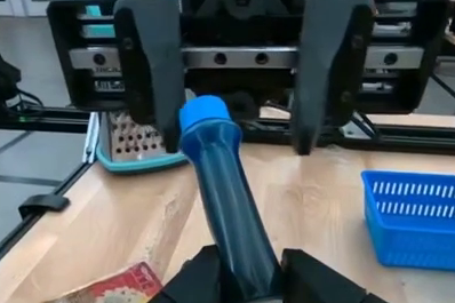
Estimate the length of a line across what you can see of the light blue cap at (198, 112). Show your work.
Actual span ≈ 1.4 cm
Endpoints: (179, 118), (224, 105)
Span in the image = √((224 - 179)² + (118 - 105)²) = 47 px
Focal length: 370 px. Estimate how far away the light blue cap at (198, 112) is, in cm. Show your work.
Depth = focal length · actual span / span in the image = 370 · 1.4 / 47 = 11.0 cm
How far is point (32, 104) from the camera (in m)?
0.741
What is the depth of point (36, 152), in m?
2.620
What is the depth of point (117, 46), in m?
0.161
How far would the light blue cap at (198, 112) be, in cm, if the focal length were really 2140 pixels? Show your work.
Depth = focal length · actual span / span in the image = 2140 · 1.4 / 47 = 63.7 cm
